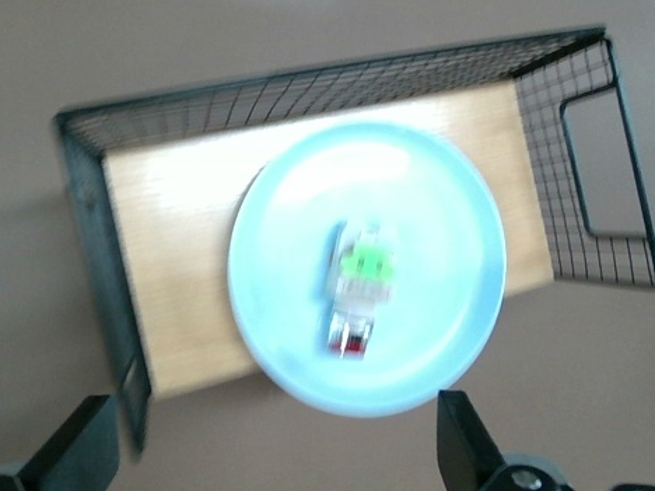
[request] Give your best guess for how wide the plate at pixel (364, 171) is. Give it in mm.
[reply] 186 mm
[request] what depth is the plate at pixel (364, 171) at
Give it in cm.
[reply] 36.1 cm
